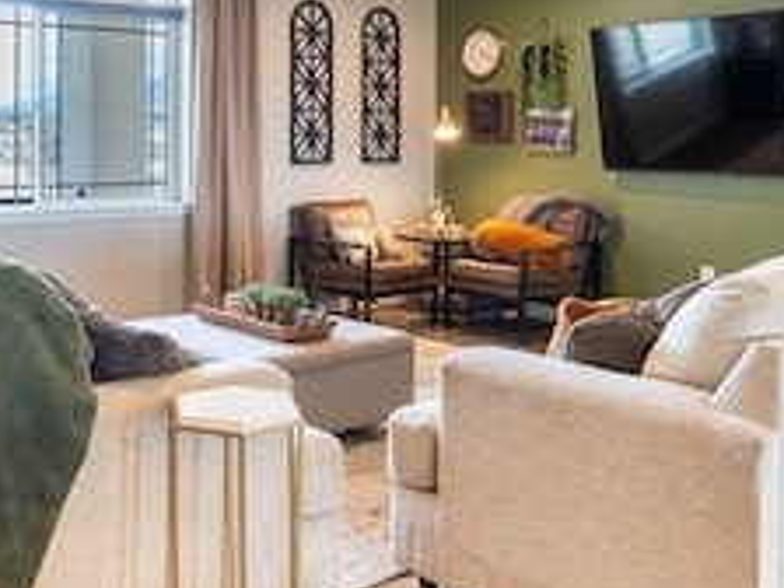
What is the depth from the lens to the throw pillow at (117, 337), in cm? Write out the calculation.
Opposite edges: (48, 281), (197, 360)
Real size parallel to the image plane ≈ 40.3 cm
Apparent size = √((197 − 48)² + (360 − 281)²) = 169 px
Focal length ≈ 1040 px
Depth = focal length × real size ÷ apparent size = 1040 × 40.3 ÷ 169 = 248.0 cm
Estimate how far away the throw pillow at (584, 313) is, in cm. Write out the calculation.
Opposite edges: (546, 356), (631, 297)
Real size parallel to the image plane ≈ 32.1 cm
Apparent size = √((631 − 546)² + (356 − 297)²) = 103 px
Depth = focal length × real size ÷ apparent size = 1040 × 32.1 ÷ 103 = 324.1 cm
